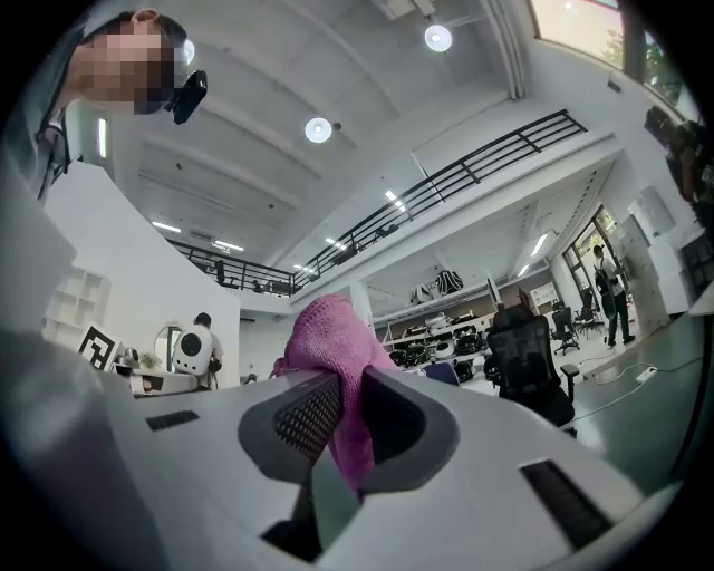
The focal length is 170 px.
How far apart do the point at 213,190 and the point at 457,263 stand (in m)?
7.754

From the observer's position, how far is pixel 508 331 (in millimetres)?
1057

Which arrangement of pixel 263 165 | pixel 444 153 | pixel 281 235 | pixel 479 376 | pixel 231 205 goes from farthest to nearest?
pixel 281 235 → pixel 231 205 → pixel 263 165 → pixel 444 153 → pixel 479 376

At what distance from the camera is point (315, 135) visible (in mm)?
2682

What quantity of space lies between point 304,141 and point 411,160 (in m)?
3.133

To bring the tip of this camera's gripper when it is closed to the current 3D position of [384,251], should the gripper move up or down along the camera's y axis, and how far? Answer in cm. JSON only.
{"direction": "up", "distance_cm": 60.0}

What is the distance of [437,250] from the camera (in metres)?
2.816

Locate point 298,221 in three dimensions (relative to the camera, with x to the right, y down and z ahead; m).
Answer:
(-2.065, -2.254, 5.768)

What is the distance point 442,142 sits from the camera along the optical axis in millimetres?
2690

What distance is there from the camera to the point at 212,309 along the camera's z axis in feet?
6.143

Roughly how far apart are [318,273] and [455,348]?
3635mm

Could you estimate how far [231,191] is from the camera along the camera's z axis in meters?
4.520

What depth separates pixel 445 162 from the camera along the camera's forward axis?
2609 millimetres

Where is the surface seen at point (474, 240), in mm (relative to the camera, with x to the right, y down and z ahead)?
(2323, -833, 2824)

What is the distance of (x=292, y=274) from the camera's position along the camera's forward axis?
519.5 cm

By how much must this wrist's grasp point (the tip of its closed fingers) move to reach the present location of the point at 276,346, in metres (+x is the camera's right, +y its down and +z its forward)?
(-2.541, 1.987, 4.857)

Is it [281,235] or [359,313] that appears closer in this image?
[359,313]

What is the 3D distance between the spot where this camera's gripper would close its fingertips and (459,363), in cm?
275.6

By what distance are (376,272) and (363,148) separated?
379.4 cm

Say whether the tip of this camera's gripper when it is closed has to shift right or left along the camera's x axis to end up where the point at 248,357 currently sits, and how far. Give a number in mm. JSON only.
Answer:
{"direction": "left", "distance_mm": 3059}

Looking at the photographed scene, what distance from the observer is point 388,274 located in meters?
3.837

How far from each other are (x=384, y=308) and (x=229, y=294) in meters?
4.827

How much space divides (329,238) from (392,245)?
463.4 cm

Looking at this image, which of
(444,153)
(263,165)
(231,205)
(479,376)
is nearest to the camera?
(479,376)

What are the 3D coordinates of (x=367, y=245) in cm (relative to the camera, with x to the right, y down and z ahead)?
(26.6, -79.8, 354.3)

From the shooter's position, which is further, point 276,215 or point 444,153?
point 276,215

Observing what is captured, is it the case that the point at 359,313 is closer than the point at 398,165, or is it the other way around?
the point at 359,313
